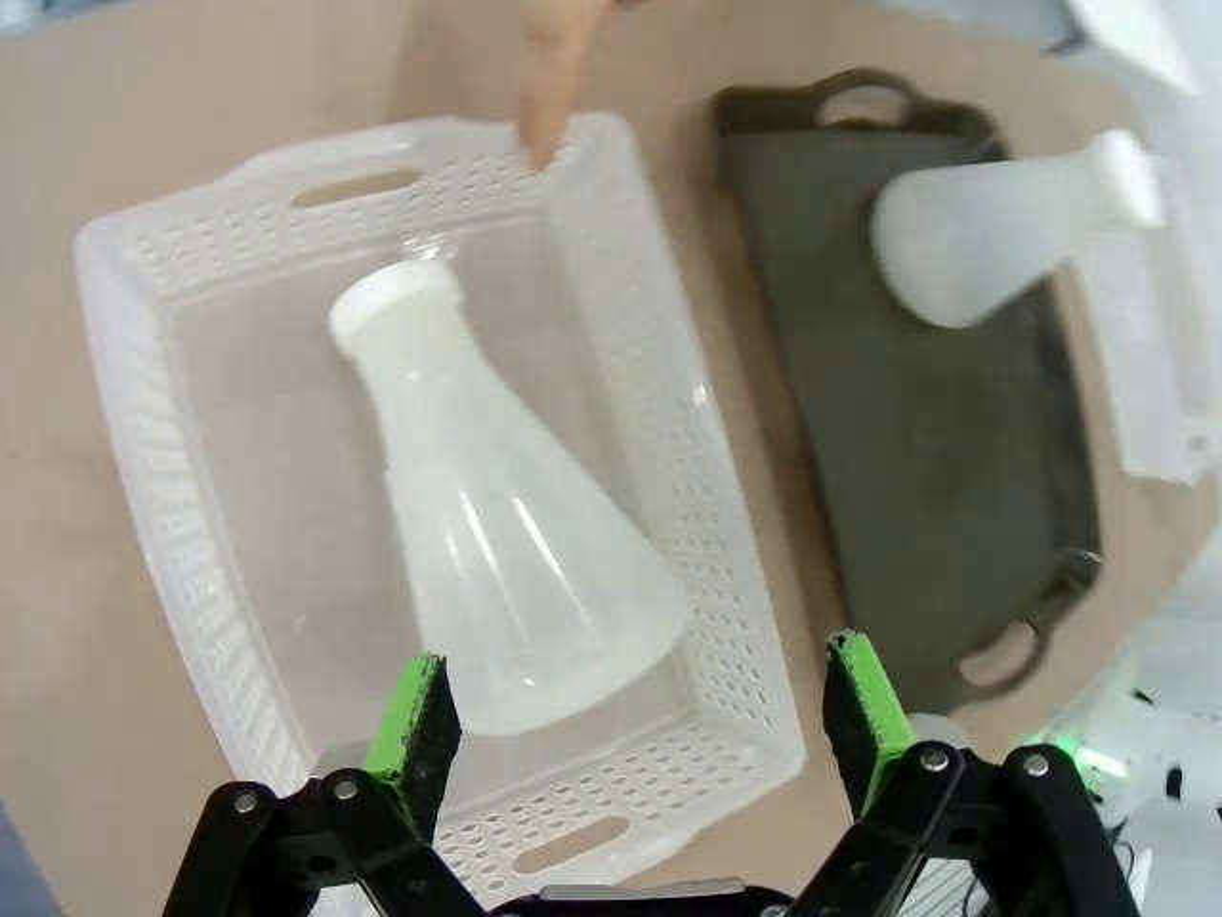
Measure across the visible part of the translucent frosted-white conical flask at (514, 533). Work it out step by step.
Actual size ~ 17.3 cm
Edges: (389, 266), (594, 703)
Apparent size = sqrt((594 - 389)**2 + (703 - 266)**2) = 483 px
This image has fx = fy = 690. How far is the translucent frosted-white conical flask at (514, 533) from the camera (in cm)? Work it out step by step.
Distance from the camera = focal length * actual size / apparent size = 690 * 17.3 / 483 = 24.7 cm
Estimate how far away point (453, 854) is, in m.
0.265
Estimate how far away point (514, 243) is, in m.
0.310
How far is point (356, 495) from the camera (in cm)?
28.0
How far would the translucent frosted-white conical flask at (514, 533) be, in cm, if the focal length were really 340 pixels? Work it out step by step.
Distance from the camera = focal length * actual size / apparent size = 340 * 17.3 / 483 = 12.2 cm
